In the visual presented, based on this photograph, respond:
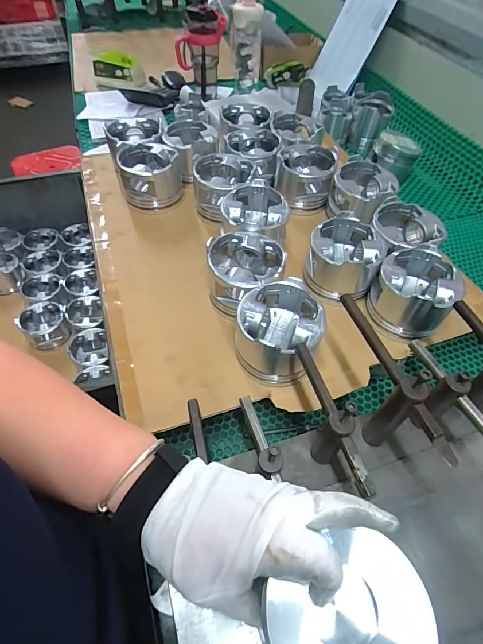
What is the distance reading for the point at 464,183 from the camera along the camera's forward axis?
88.5 cm

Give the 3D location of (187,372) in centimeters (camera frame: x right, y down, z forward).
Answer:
(-6.8, 6.4, 44.9)

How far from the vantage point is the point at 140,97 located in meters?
0.999

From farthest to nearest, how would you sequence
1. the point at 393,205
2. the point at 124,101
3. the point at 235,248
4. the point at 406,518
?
the point at 124,101 > the point at 393,205 > the point at 235,248 > the point at 406,518

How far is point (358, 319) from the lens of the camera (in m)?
0.370

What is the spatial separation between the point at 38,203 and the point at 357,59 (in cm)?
108.6

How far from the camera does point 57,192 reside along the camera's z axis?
3.624 feet

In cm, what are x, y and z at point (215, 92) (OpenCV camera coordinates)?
(-8.7, -76.7, 119.2)

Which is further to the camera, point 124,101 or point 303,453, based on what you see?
point 124,101

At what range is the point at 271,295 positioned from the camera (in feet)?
1.484

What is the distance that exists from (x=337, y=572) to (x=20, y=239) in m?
1.214

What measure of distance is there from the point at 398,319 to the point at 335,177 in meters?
0.273

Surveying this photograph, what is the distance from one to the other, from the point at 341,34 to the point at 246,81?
0.351m

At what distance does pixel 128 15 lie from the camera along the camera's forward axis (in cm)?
170.9

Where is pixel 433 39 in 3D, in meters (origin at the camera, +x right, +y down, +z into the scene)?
(0.520, -0.766, 0.967)

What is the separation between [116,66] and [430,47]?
0.934m

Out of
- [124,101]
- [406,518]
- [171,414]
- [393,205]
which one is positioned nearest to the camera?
[406,518]

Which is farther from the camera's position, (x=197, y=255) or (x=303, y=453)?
(x=197, y=255)

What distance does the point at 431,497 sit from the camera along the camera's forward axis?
0.344 meters

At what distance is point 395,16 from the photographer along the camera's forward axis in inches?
40.30

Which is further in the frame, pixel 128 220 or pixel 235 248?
pixel 128 220

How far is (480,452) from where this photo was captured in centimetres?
37.4

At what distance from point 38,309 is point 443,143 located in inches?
44.50
